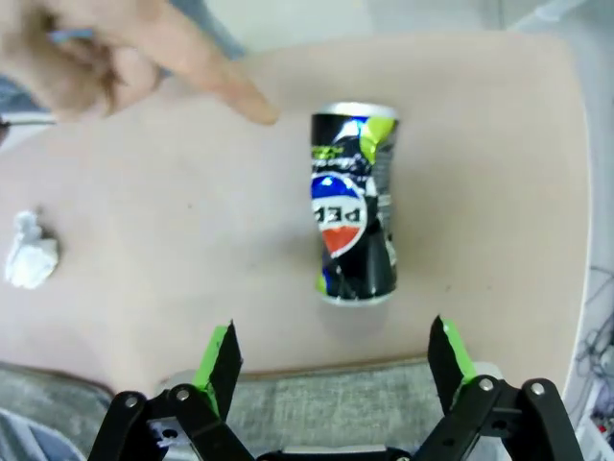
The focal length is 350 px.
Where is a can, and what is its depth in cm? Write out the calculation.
Location: (352, 133)
Edges: (351, 305), (355, 102)
Span in the image = sqrt((355 - 351)^2 + (305 - 102)^2) = 203 px
Real span: about 10.9 cm
Depth = focal length * real span / span in the image = 350 * 10.9 / 203 = 18.8 cm
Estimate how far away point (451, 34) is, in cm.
19.5
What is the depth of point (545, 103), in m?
0.20
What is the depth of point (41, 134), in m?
0.25
